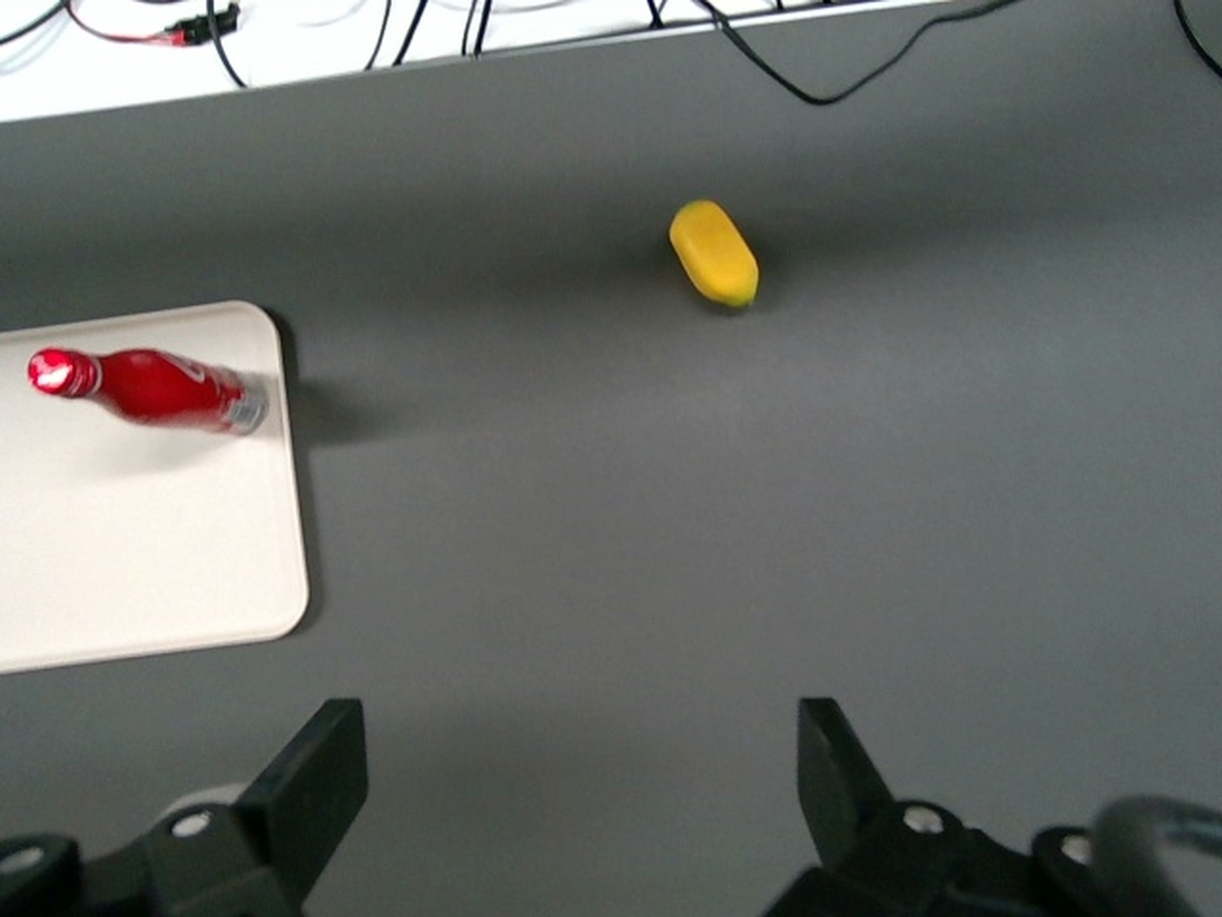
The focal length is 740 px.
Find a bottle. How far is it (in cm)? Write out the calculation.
Location: (146, 386)
Edge pixels: (142, 422), (153, 350)
Span in pixels = √((153 - 142)² + (422 - 350)²) = 73 px
True span ≈ 4.7 cm
Distance from the camera = focal length · true span / span in pixels = 740 · 4.7 / 73 = 47.6 cm
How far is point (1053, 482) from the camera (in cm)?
57.5
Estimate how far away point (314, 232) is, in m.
0.590
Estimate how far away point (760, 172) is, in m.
0.585
